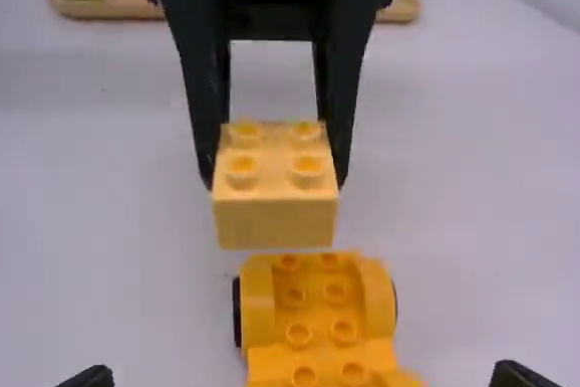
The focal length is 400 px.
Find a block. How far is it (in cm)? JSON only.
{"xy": [274, 193], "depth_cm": 10.0}
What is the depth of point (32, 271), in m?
0.173
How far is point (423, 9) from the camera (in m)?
0.474
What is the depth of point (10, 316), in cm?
15.7
